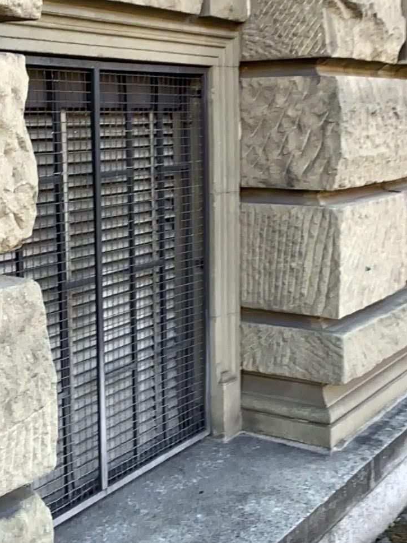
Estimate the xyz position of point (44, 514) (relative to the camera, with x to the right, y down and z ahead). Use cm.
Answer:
(-36, 55, 206)

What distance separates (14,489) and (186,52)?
70.9 inches

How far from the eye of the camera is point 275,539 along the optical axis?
2.89 metres

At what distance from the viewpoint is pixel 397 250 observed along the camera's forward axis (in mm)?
3995

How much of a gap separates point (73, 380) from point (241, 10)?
1.54 metres

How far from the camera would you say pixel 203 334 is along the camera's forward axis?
3680 mm

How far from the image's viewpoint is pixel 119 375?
3.23m

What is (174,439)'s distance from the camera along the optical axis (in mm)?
3661

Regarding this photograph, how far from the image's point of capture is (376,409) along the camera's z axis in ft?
12.7

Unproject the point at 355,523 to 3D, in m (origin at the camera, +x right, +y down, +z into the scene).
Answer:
(0.57, 0.94, 3.40)

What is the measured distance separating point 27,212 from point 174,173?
1.54 m

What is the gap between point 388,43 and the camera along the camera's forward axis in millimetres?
3725

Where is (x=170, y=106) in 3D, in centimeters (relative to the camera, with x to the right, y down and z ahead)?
(-13, -62, 336)

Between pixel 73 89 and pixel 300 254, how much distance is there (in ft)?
3.86

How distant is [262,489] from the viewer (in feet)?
10.6

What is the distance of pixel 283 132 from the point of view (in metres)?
3.49
